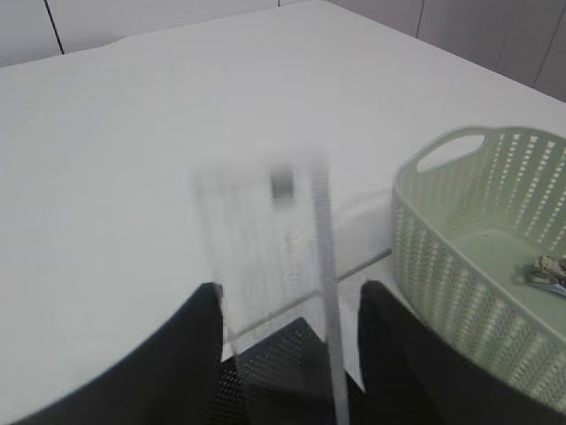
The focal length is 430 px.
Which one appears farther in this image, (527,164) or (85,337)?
(527,164)

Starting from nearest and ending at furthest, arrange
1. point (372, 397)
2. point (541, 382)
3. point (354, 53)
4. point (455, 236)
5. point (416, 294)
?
point (372, 397), point (541, 382), point (416, 294), point (455, 236), point (354, 53)

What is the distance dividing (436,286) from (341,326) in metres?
0.08

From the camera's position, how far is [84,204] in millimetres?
406

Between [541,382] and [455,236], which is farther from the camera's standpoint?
[455,236]

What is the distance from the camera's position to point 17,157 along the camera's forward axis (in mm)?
465

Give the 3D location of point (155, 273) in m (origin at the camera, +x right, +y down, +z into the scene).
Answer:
(-0.101, 0.059, 0.342)

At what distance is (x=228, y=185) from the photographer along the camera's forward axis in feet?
1.41

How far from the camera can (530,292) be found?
0.32 m

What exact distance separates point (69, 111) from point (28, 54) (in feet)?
0.71

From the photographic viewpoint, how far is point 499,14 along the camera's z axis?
1.19 m

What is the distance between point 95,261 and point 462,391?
0.34 metres

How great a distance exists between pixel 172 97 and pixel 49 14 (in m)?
0.27

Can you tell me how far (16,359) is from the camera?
0.29 metres

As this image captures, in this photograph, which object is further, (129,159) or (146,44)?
(146,44)

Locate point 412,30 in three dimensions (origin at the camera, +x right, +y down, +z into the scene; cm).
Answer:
(30.7, -40.0, 104.7)

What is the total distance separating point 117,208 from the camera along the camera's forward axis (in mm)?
402

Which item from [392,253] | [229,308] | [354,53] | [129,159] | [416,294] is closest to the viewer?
[229,308]

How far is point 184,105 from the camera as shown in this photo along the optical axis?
55.4 centimetres

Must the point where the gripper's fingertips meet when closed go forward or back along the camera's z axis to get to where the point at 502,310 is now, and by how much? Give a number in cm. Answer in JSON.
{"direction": "forward", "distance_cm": 9.5}

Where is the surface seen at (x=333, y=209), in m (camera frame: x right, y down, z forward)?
(0.046, 0.010, 0.400)

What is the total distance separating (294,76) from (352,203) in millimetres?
282

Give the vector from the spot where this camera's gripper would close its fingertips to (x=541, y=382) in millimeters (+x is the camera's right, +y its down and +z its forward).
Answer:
(124, 58, 94)

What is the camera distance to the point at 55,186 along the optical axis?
427 mm

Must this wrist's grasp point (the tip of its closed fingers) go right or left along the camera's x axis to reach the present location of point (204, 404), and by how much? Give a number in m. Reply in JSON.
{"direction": "left", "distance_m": 0.020}

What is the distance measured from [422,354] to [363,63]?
2.048ft

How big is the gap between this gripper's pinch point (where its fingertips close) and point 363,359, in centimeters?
2.2
